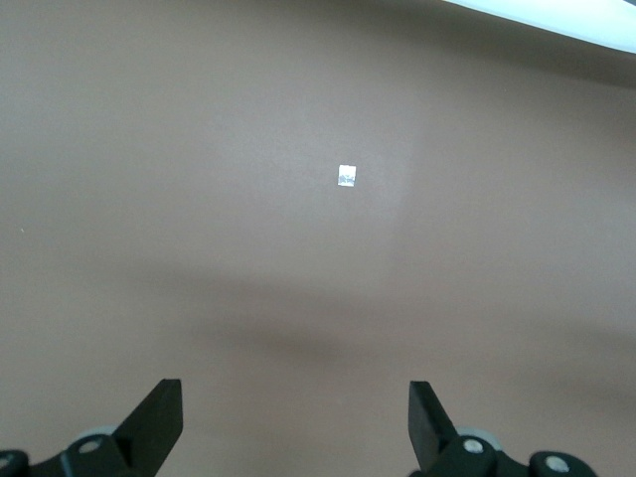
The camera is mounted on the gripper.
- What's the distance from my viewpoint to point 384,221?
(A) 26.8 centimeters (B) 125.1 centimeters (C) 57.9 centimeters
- C
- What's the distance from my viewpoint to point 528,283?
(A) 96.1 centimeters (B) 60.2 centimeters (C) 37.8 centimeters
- B
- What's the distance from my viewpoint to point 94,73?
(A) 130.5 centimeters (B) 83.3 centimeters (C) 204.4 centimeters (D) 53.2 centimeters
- D
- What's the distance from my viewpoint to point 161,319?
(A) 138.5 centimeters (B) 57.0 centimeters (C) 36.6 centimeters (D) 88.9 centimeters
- B
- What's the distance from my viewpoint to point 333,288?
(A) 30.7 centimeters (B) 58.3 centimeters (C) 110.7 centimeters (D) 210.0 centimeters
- B
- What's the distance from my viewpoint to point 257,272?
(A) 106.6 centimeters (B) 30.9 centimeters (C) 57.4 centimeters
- C
